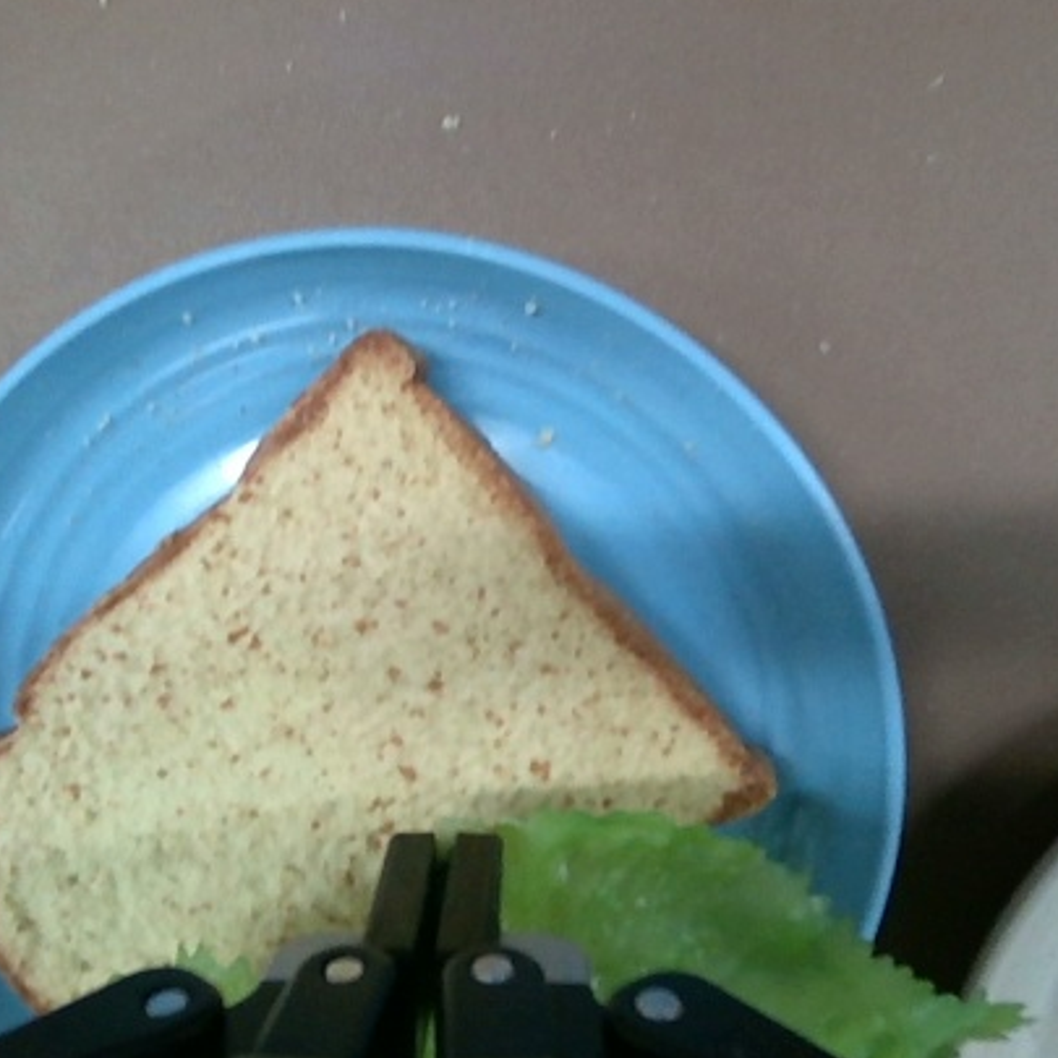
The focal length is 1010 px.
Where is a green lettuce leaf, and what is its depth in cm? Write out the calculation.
Pixel: (719, 939)
Edge pixels: (505, 862), (1010, 1033)
Span in pixels = √((1010 - 505)² + (1033 - 862)²) = 533 px
Physical span ≈ 8.0 cm
Distance = focal length · physical span / span in pixels = 1010 · 8.0 / 533 = 15.2 cm
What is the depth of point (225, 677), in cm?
19.2
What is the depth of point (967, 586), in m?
0.205
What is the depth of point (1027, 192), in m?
0.198
